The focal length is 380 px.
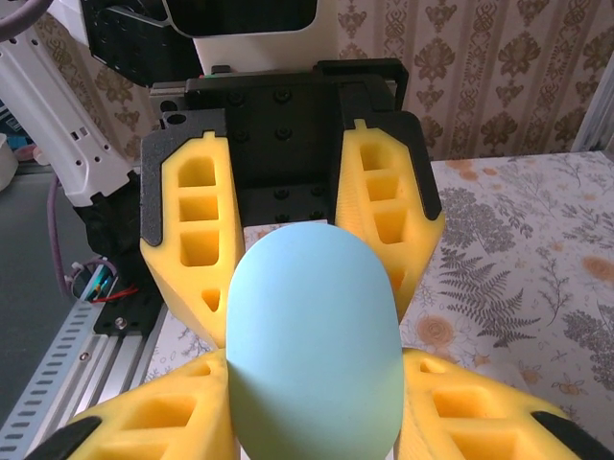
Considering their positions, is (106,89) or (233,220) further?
(106,89)

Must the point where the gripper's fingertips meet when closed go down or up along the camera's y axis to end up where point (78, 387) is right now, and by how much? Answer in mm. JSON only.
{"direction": "down", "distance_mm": 135}

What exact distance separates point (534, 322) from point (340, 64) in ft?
1.331

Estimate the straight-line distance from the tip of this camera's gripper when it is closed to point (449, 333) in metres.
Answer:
0.366

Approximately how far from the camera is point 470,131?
72.4 centimetres

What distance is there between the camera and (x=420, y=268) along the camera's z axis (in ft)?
0.339

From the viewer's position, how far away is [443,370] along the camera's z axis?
7.9 cm

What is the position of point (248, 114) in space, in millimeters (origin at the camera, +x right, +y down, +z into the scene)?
(-21, -41, 132)

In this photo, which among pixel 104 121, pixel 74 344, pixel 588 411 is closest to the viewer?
pixel 588 411

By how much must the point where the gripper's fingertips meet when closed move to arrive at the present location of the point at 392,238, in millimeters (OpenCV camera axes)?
(24, -33, 21)

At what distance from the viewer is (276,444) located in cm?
7.7

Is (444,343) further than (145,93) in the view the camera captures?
No

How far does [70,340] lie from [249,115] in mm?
447

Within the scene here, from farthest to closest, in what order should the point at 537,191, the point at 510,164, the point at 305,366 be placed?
the point at 510,164 > the point at 537,191 > the point at 305,366

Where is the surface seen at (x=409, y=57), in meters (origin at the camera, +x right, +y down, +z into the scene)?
(0.170, -0.294, 0.637)

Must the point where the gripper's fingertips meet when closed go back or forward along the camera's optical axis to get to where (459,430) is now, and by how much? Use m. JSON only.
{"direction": "back", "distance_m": 0.035}

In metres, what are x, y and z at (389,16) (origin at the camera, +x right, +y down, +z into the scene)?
(0.128, -0.342, 0.595)

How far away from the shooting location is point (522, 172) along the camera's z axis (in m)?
0.635

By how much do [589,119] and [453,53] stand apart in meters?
0.304

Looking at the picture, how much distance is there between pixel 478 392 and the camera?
0.228ft

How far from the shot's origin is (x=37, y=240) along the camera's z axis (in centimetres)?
59.6

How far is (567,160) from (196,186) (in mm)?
733

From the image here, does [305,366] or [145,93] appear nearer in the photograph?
[305,366]

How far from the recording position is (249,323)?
83 mm

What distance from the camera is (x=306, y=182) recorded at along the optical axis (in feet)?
0.513

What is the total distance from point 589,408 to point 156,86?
17.24 inches

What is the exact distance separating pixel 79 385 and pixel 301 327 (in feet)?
1.412
